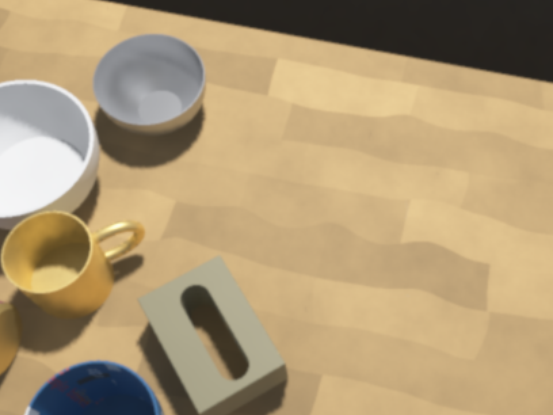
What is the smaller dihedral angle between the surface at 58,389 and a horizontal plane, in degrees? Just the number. 86
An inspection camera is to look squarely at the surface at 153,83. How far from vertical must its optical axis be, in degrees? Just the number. 35
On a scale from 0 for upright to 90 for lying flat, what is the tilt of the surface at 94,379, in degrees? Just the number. 6
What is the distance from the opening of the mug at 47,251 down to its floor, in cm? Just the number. 5.9
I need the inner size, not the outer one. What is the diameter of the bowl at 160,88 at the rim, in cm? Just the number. 10.3
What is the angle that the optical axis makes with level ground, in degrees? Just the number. 62
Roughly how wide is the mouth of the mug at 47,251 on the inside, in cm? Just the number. 7.1
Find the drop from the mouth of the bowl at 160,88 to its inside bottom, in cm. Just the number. 4.8
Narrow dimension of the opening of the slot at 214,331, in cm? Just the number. 2.5
